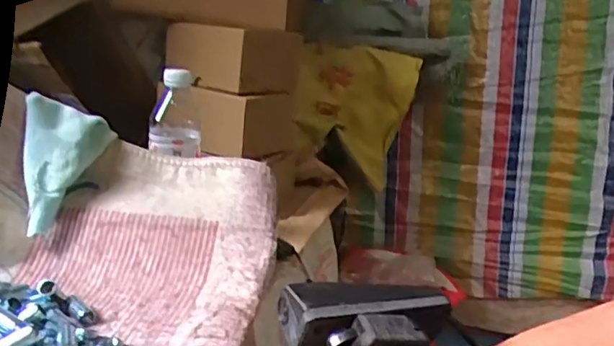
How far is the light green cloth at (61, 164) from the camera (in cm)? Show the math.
Edges: (37, 92), (29, 237)
Actual size ~ 14.0 cm
Size in the image = sqrt((37 - 29)**2 + (237 - 92)**2) = 145 px
Focal length ~ 570 px
Distance from the camera = focal length * actual size / size in the image = 570 * 14.0 / 145 = 55.0 cm
